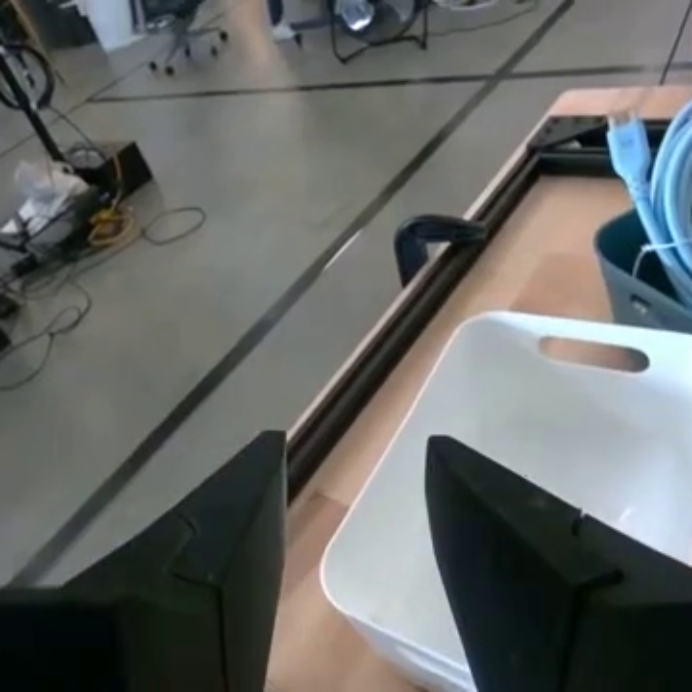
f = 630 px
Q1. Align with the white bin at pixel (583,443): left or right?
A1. Right

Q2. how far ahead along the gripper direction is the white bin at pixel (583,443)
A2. About 23.3 centimeters

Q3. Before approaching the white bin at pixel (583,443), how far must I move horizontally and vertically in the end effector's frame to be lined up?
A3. Right 15.8 centimeters, down 12.2 centimeters

